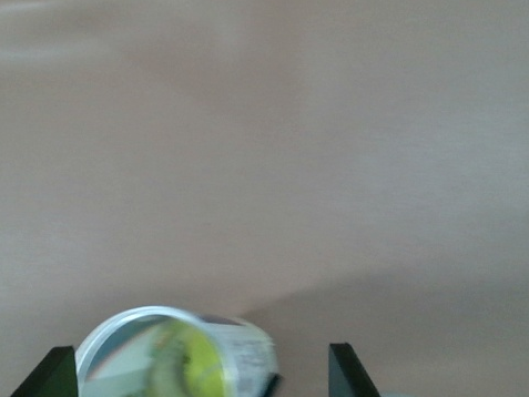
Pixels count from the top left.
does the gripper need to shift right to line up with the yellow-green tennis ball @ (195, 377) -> No.
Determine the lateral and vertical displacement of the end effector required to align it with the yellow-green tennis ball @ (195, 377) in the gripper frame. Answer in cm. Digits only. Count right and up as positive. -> [-1.0, -6.6]
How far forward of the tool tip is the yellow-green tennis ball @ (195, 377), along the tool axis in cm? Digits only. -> 9.8
